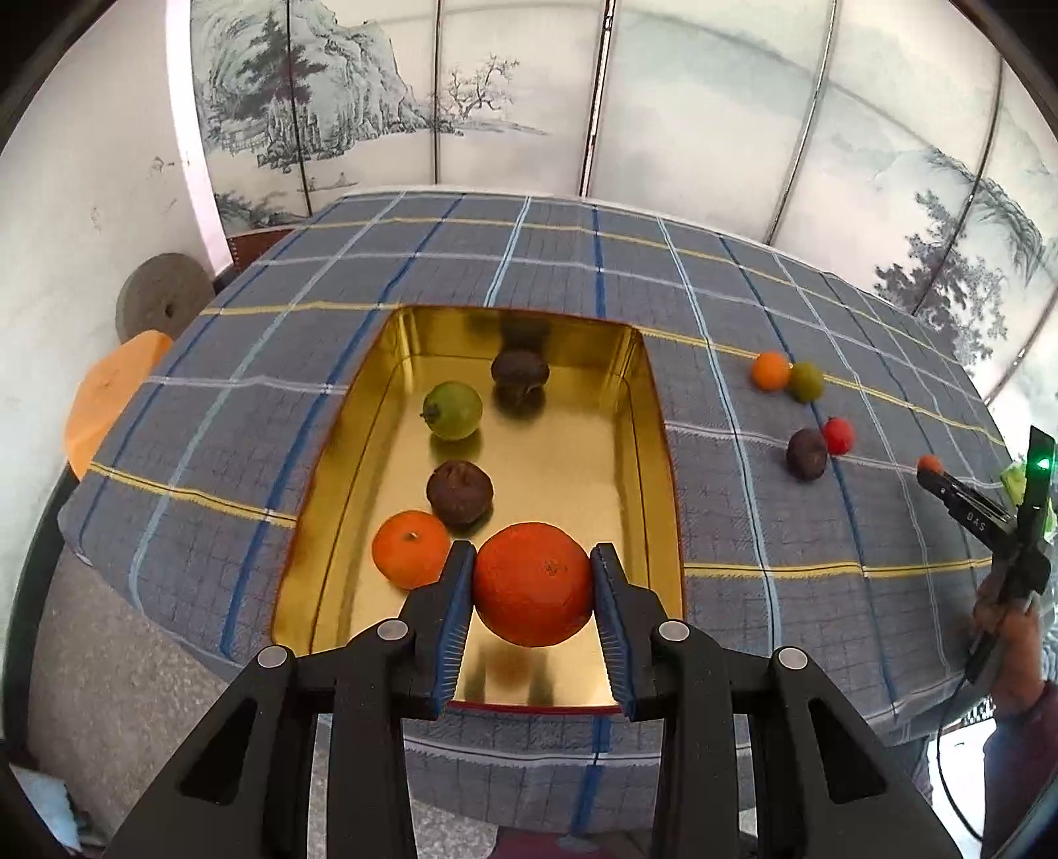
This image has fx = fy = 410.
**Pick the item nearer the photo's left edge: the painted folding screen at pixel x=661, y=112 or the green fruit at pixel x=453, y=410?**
the green fruit

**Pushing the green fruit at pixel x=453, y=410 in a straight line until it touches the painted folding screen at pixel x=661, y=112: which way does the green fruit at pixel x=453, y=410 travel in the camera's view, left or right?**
right

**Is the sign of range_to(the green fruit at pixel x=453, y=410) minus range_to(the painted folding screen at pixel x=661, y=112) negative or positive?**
negative

